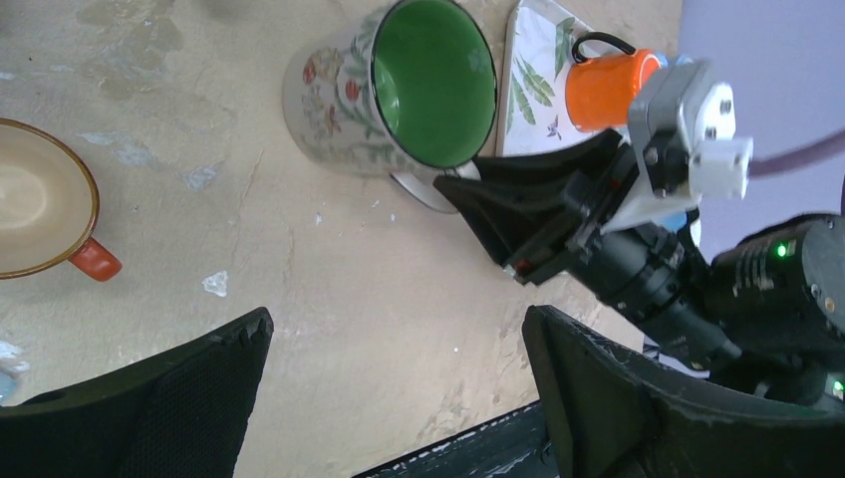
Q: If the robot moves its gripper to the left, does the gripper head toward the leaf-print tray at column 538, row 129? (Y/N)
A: N
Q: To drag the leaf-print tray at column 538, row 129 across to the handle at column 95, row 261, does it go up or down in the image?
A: down
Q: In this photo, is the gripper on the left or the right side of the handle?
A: right
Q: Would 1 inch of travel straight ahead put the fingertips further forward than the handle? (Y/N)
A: N
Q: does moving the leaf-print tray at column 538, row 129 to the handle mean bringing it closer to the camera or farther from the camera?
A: closer
